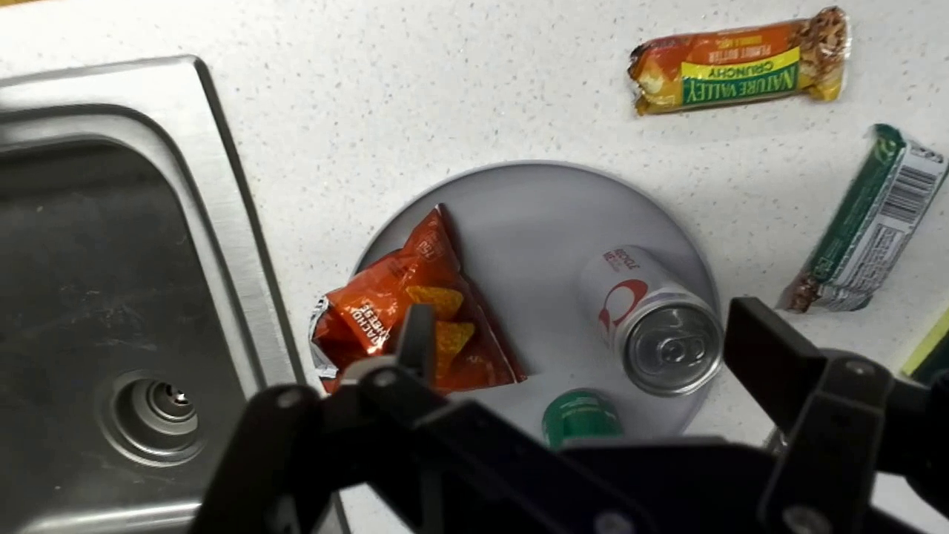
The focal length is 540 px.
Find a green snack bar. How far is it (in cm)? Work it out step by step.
Pixel: (894, 186)
Opposite edges: (824, 308), (915, 141)
Apparent size = √((915 − 824)² + (308 − 141)²) = 190 px
Real size ≈ 11.9 cm
Distance = focal length × real size / apparent size = 540 × 11.9 / 190 = 33.8 cm
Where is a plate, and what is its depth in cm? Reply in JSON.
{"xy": [542, 212], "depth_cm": 36.3}
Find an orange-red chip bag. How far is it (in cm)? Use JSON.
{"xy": [417, 275], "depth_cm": 33.3}
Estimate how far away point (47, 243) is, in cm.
47.6
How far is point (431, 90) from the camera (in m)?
0.342
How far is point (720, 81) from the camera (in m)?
0.326
